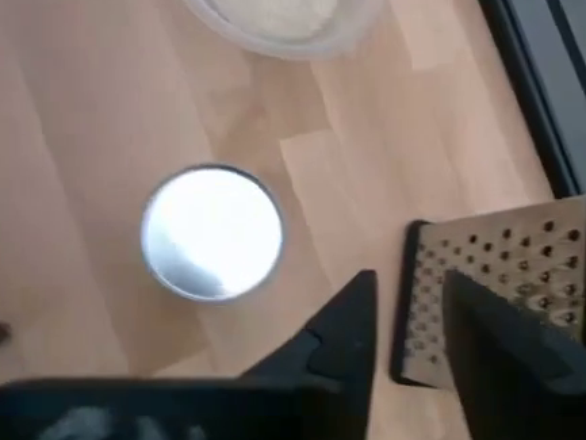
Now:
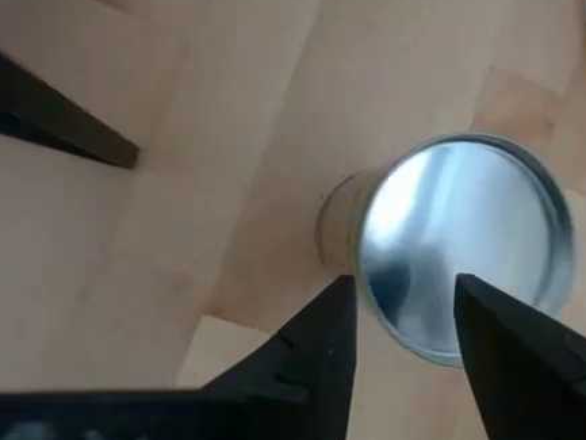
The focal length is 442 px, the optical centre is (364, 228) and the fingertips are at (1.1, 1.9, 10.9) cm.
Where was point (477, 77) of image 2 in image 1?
[189, 107]
